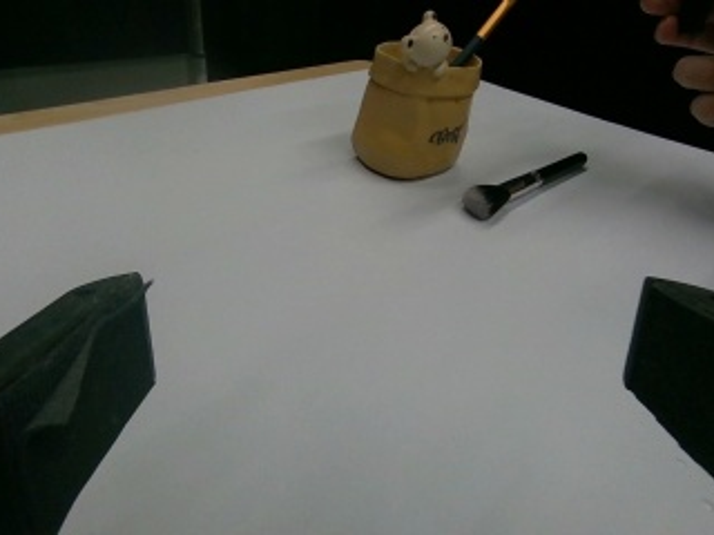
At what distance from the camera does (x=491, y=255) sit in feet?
0.934

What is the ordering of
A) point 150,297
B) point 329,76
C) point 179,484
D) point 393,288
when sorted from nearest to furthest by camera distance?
1. point 179,484
2. point 150,297
3. point 393,288
4. point 329,76

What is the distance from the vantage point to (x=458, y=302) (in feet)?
0.812

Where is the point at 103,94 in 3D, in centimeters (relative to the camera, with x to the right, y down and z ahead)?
(-84.2, -57.5, 157.2)

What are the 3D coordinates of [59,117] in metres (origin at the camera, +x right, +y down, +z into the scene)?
(-0.258, -0.130, 0.407)

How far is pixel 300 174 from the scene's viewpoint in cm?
34.0

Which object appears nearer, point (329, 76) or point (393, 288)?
point (393, 288)

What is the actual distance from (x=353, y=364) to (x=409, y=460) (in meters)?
0.047

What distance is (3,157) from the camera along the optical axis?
0.315 meters

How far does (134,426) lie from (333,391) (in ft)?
0.241

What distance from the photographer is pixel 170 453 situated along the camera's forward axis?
6.36 inches

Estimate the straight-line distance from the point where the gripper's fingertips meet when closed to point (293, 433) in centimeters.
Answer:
8.5

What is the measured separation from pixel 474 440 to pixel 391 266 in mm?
109

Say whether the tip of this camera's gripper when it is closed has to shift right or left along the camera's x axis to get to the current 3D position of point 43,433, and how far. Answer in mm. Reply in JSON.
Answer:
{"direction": "left", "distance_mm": 44}

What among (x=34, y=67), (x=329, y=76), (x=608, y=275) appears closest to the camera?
(x=608, y=275)

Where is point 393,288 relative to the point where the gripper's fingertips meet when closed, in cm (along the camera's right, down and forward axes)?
(1.3, 0.3, 13.6)

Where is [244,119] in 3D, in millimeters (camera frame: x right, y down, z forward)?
(-98, -129, 418)

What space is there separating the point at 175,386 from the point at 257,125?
0.921 ft

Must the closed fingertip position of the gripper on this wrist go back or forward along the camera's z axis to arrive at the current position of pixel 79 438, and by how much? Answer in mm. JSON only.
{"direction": "back", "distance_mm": 48}

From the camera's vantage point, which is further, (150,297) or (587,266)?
(587,266)

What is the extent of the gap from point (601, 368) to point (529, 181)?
0.162 meters

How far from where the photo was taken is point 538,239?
30.5 cm

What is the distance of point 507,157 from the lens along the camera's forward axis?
0.406 m

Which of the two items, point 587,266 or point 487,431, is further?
point 587,266

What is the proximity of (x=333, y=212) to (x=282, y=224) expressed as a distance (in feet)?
0.114

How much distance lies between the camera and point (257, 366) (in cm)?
19.7

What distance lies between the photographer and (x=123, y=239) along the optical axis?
0.255 m
